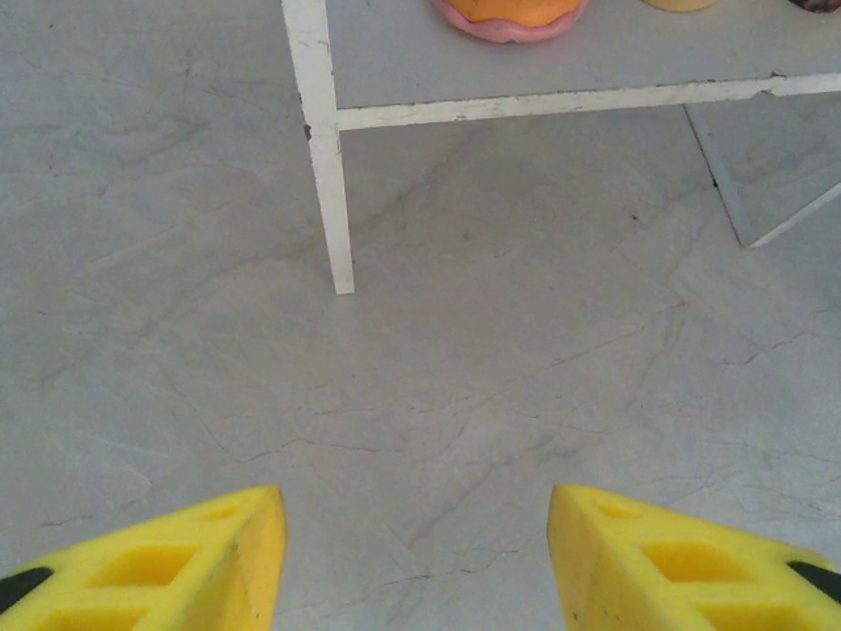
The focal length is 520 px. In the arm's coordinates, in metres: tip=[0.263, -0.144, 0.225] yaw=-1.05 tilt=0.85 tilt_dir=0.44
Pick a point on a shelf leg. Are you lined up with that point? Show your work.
Shelf leg: pixel (327, 197)
Where the gripper would land if it went straight down: (380, 523)
Gap right in the picture ~ -0.029 m
Gap up in the picture ~ 0.130 m
Picture right, in the arm's axes = (cos(yaw), sin(yaw)) = (cos(-1.05), sin(-1.05)) = (0.498, -0.867)
Picture up, in the arm's axes = (-sin(yaw), cos(yaw)) = (0.867, 0.498)
Move = gap right * picture right + gap up * picture up = -0.029 * (0.498, -0.867) + 0.130 * (0.867, 0.498) = (0.098, 0.090) m
Target = tip + move = (0.263, -0.144) + (0.098, 0.090) = (0.361, -0.054) m
Length of the move = sqrt(0.098**2 + 0.090**2) = 0.133 m
Lined up (within 0.02 m)? 0.133 >= 0.02, so no
